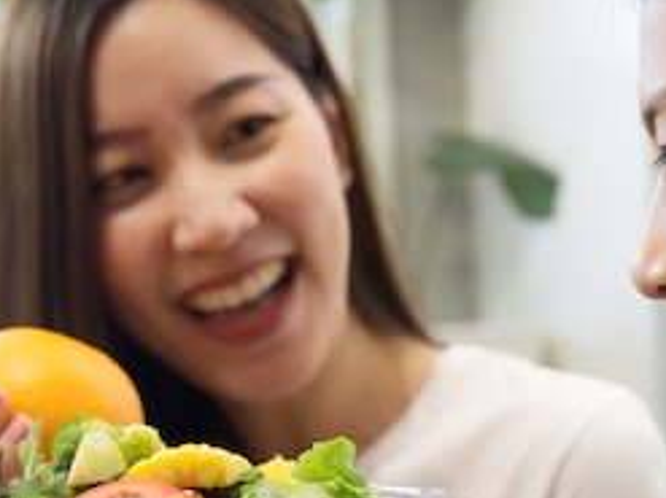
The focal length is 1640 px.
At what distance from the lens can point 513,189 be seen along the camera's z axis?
2.51 metres

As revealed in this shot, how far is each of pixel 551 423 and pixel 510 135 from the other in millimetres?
1391

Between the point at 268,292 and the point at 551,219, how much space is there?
50.3 inches

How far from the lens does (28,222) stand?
1302 millimetres

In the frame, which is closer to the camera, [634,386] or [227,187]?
[227,187]

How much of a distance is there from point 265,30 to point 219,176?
15cm

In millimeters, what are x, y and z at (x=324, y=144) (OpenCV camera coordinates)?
(-6, -86, 1350)

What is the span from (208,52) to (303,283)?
7.7 inches

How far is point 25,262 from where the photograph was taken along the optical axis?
131 cm

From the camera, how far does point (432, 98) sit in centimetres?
280

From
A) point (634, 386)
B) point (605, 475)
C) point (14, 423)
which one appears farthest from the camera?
point (634, 386)

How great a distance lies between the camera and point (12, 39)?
53.3 inches

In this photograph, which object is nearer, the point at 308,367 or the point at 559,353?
the point at 308,367

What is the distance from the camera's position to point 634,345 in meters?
2.28

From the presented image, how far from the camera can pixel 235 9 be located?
1.34 metres

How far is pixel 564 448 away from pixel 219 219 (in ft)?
1.05

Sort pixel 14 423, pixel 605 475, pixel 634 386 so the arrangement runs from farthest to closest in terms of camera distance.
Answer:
pixel 634 386 > pixel 605 475 > pixel 14 423

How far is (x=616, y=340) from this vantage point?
233 centimetres

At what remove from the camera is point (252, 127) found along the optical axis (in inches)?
51.9

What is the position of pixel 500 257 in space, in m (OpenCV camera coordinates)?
(0.28, 0.01, 2.70)

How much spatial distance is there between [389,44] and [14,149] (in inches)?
60.0

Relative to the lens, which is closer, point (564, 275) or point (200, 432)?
point (200, 432)

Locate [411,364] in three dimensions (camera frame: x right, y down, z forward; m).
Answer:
(0.07, 0.10, 1.41)
